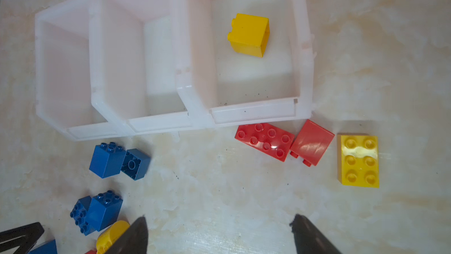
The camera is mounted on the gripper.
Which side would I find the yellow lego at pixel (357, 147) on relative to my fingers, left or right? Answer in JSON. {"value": "right"}
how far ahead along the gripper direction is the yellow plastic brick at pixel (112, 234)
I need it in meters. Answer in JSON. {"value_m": 0.118}
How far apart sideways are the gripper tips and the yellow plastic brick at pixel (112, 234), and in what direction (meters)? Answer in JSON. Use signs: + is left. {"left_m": 0.157}
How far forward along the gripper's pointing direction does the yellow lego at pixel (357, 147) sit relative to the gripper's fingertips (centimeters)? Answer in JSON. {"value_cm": 10.4}
